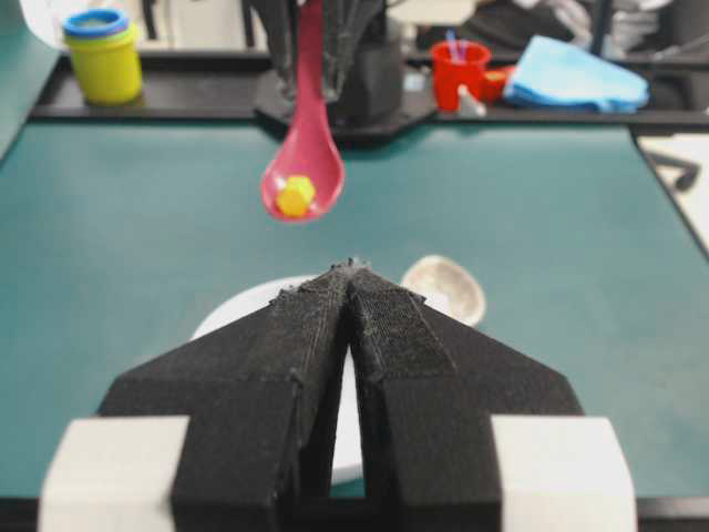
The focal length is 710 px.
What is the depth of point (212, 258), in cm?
56.4
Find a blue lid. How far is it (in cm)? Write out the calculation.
Position in the image: (79, 27)
Opposite edges: (63, 23), (127, 23)
Apparent span = 127 - 63 = 64 px
Actual span ~ 6.9 cm
Depth = focal length * actual span / apparent span = 710 * 6.9 / 64 = 76.5 cm
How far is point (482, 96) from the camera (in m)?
0.807
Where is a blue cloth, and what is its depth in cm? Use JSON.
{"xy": [571, 75], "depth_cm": 84.8}
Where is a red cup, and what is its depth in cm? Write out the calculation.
Position in the image: (460, 69)
Opposite edges: (433, 76), (483, 76)
Apparent span = 483 - 433 = 50 px
Actual span ~ 5.7 cm
Depth = focal length * actual span / apparent span = 710 * 5.7 / 50 = 80.9 cm
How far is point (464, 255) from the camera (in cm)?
57.1
